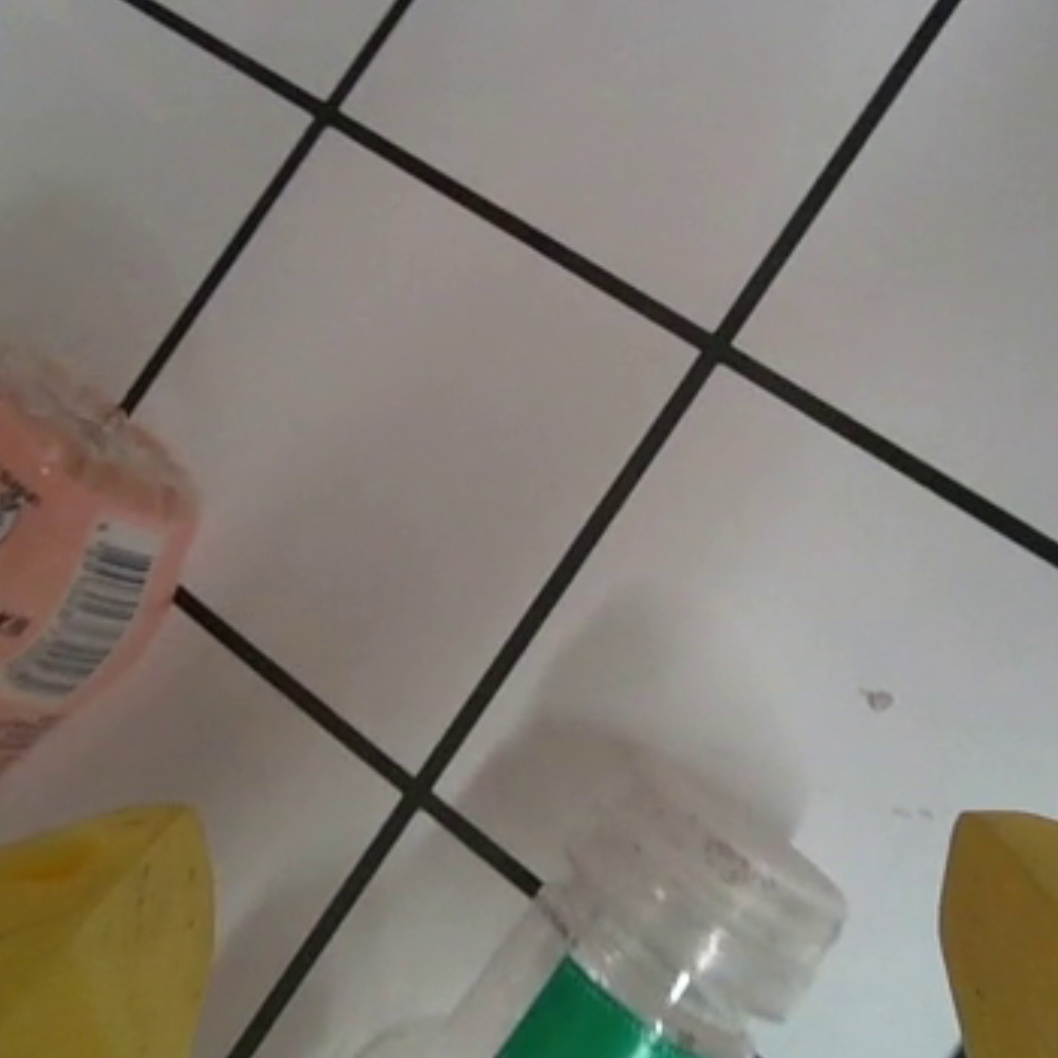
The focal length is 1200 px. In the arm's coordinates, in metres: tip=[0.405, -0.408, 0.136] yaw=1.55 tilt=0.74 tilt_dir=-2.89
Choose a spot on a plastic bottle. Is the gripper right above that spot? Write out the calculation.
Plastic bottle: at (600, 1038)
Going straight down, the gripper lands at: (704, 809)
Gap right in the picture ≈ -0.014 m
Gap up in the picture ≈ -0.030 m
Picture right, in the arm's axes = (cos(yaw), sin(yaw)) = (cos(1.55), sin(1.55)) = (0.021, 1.000)
Picture up, in the arm's axes = (-sin(yaw), cos(yaw)) = (-1.000, 0.021)
Move = gap right × picture right + gap up × picture up = -0.014 × (0.021, 1.000) + (-0.030) × (-1.000, 0.021) = (0.030, -0.015) m
New position = tip + move = (0.405, -0.408) + (0.030, -0.015) = (0.435, -0.423) m
Length of the move = √(0.030² + (-0.015)²) = 0.034 m
Lined up (within 0.02 m)? 0.034 ≥ 0.02, so no
